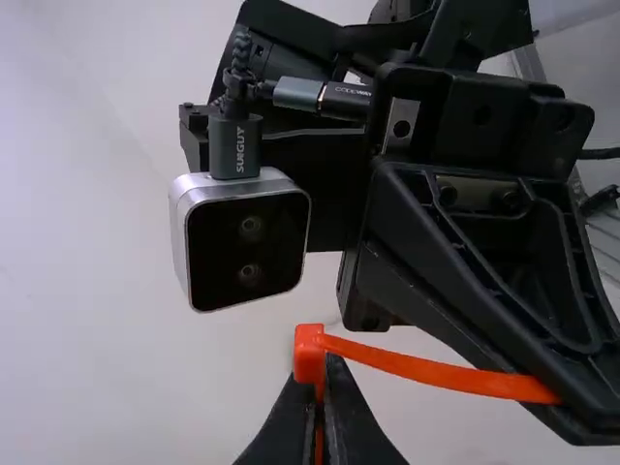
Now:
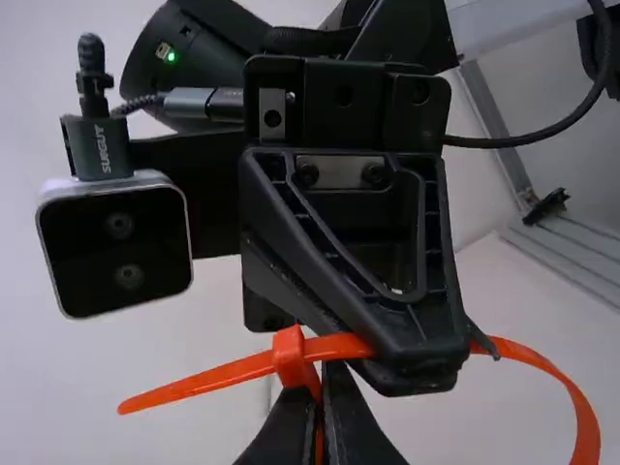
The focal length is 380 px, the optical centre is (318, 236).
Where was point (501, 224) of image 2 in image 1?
hidden
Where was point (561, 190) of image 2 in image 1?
[614, 187]
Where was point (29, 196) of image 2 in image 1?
[83, 156]
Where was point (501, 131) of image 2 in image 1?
hidden
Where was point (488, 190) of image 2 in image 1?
hidden
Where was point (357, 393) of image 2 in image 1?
on the gripper
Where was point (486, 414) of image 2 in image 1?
[513, 407]
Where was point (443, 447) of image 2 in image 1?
[465, 434]
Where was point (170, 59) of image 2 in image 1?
moved
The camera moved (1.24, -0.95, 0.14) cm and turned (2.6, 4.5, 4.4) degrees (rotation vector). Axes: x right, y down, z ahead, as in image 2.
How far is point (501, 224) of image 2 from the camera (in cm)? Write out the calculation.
In image 1: hidden, so can't triangulate
Depth by eye ≈ 94.7 cm
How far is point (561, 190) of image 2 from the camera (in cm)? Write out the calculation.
In image 1: (614, 187)
Lens distortion: small
With the camera's turn undone = (614, 187) rotated by (-2.6, -4.5, -4.4) degrees = (564, 187)
Shift in x = 564 - 561 = 3 px, too small to triangulate
Depth by eye ≈ 81.2 cm
